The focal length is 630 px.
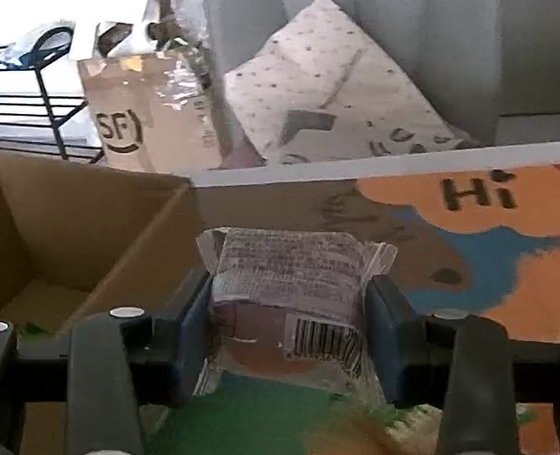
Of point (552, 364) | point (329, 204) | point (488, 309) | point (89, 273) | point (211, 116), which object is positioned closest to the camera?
point (552, 364)

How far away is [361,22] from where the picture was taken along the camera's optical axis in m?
0.984

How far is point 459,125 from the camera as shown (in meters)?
0.953

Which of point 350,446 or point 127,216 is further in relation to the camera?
point 127,216

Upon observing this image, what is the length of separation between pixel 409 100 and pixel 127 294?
0.768 meters

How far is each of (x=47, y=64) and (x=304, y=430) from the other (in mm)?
1737

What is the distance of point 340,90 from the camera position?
3.138 ft

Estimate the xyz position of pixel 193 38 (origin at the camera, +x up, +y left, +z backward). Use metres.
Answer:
(0.525, 0.246, -1.702)

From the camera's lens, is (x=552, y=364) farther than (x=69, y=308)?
No

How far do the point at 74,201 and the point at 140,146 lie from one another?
1.549 m

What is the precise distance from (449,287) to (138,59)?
149.9cm

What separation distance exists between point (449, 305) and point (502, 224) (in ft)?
0.276

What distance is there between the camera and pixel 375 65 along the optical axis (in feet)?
3.125

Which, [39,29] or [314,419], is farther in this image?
[39,29]

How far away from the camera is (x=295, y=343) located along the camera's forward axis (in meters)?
0.124

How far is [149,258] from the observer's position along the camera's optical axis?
0.276 metres

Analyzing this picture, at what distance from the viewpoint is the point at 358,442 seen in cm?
28.9

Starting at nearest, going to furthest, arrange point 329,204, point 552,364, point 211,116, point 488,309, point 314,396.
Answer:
point 552,364 → point 314,396 → point 488,309 → point 329,204 → point 211,116

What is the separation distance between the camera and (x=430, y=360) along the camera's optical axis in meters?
0.095

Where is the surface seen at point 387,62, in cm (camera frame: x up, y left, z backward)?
(25.6, -16.8, -95.1)

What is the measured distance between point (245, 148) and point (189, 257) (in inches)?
27.91

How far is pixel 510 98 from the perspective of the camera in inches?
75.80

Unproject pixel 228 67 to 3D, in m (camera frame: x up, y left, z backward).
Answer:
(0.252, 0.082, -0.974)
